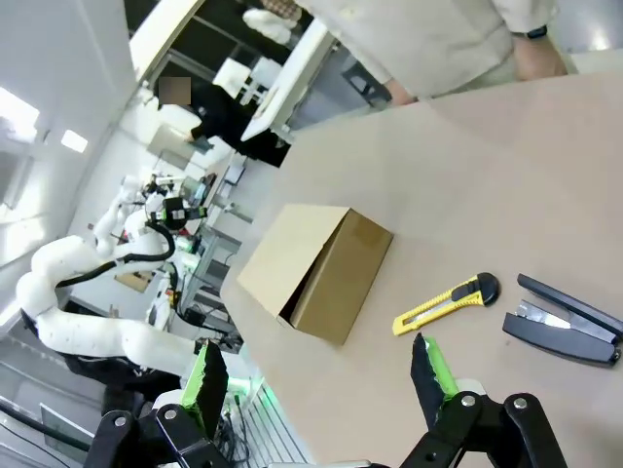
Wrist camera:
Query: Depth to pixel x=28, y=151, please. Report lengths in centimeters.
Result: 240.4 centimeters
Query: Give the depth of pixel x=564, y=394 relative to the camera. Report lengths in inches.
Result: 8.8 inches
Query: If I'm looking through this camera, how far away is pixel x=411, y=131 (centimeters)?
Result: 59.5 centimeters
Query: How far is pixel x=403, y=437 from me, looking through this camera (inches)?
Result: 13.5 inches
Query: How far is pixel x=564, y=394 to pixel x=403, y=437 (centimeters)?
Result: 18.6 centimeters
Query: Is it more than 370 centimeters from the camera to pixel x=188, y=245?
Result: no
